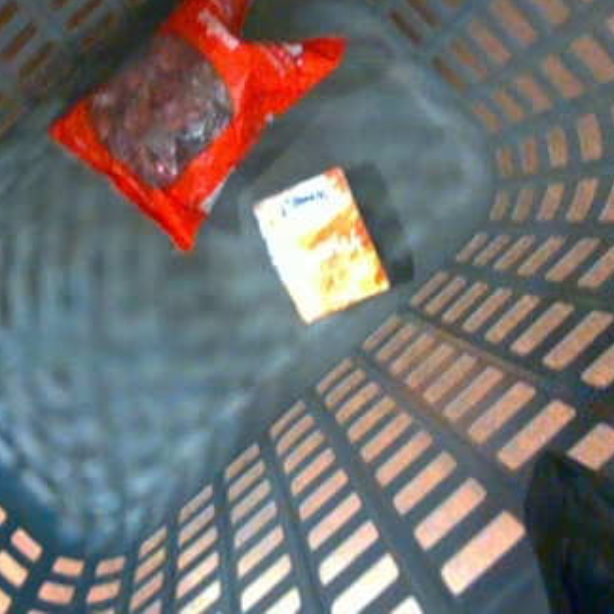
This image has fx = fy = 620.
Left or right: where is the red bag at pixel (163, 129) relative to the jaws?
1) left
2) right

1

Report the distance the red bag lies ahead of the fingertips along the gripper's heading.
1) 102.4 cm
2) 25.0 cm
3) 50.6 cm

2

